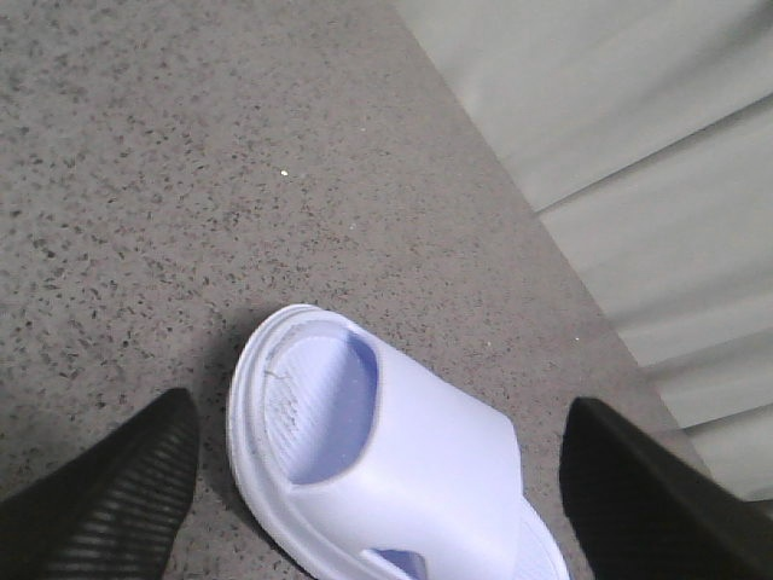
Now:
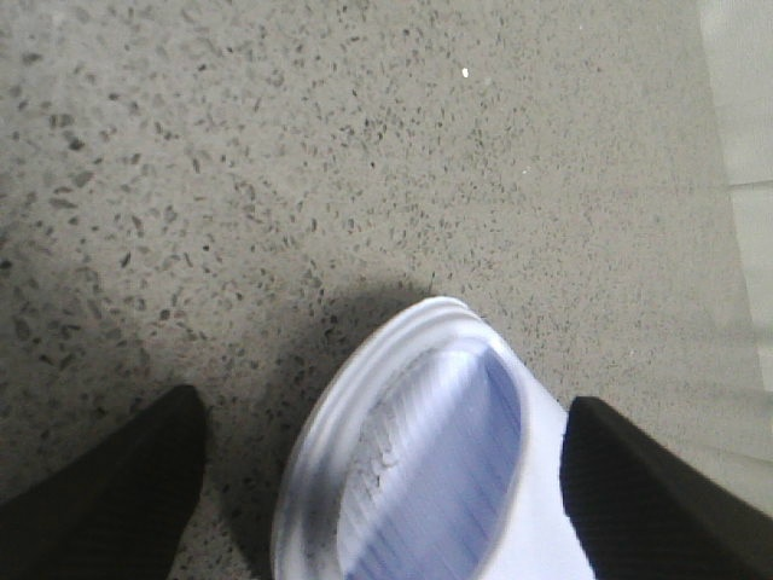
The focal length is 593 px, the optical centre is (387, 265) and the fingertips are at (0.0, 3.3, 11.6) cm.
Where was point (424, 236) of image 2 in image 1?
[288, 278]
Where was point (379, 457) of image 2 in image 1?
[288, 403]
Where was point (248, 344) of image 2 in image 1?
[183, 358]
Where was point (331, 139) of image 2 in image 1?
[203, 227]
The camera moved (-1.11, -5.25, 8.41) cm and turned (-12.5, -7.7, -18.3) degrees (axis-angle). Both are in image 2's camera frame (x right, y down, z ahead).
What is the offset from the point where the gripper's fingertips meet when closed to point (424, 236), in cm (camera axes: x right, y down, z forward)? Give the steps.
Same point in image 1: (288, 278)
Lens distortion: small
Corrected for the turn = (288, 278) rotated by (12.5, 7.7, 18.3) degrees = (388, 130)
Shift in y = 130 - 236 = -106 px
Pixels from centre = 130 - 265 = -135 px
Depth = (focal length × move down - pixels from centre × move ahead) / shift = (593 × (-5.25) - (-135) × 8.41) / (-106) = (-3113.25 - (-1135.35)) / (-106) = -1977.9 / (-106) = 18.7 cm
Right of the camera = (x - centre x) × depth / focal length = (424 - 387) × 18.7 / 593 = 1.2 cm
Down from the camera = (y - centre y) × depth / focal length = (236 - 265) × 18.7 / 593 = -0.9 cm
From the fingertips = (right, down, depth) - fingertips = (1.2, -0.9, 18.7) - (0.0, 3.3, 11.6) = (1.2, -4.2, 7.1) cm
Between the fingers? no
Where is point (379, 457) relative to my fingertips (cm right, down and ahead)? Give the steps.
Same point in image 1: (288, 403)
Lens distortion: small
Corrected for the turn = (288, 403) rotated by (12.5, 7.7, 18.3) degrees = (352, 248)
Shift in y = 248 - 457 = -209 px
Pixels from centre = 248 - 265 = -17 px
Depth = (focal length × move down - pixels from centre × move ahead) / shift = (593 × (-5.25) - (-17) × 8.41) / (-209) = (-3113.25 - (-142.97)) / (-209) = -2970.28 / (-209) = 14.2 cm
Right of the camera = (x - centre x) × depth / focal length = (379 - 387) × 14.2 / 593 = -0.2 cm
Down from the camera = (y - centre y) × depth / focal length = (457 - 265) × 14.2 / 593 = 4.6 cm
From the fingertips = (right, down, depth) - fingertips = (-0.2, 4.6, 14.2) - (0.0, 3.3, 11.6) = (-0.2, 1.3, 2.6) cm
Between the fingers? no
